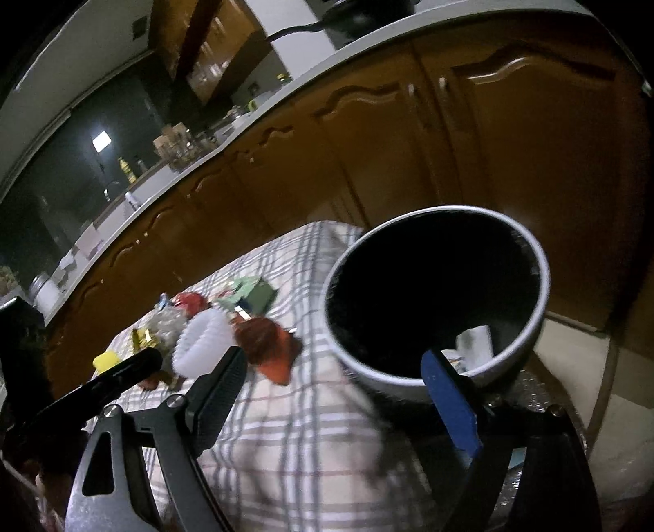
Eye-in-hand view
what depth is the surface at (260, 363) at
(Unit: millimeters) Roughly is fine. -> 218 mm
Which one's nearer, the surface at (490, 148) or the surface at (130, 305)? -> the surface at (490, 148)
Given the surface at (238, 89) and the surface at (133, 401), return the one closer to the camera. -> the surface at (133, 401)
